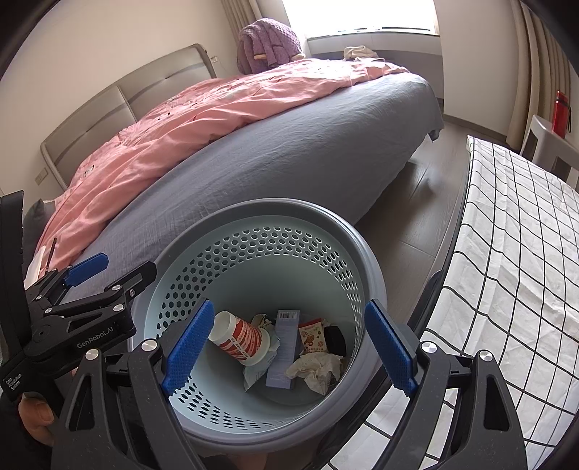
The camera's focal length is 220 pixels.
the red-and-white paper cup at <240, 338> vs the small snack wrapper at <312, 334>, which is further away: The small snack wrapper.
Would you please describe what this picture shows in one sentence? A black gripper with blue pads is held over a grey perforated bin containing a paper cup and other bits of rubbish, with a bed on one side and a white surface with a black grid pattern on the other.
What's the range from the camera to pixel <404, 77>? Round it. Approximately 61 centimeters.
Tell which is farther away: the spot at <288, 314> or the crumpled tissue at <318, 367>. The spot at <288, 314>.
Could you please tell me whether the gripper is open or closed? It is open.
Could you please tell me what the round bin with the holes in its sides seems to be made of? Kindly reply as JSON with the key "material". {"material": "plastic"}
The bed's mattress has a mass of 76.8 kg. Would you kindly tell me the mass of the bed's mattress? 76.8 kg
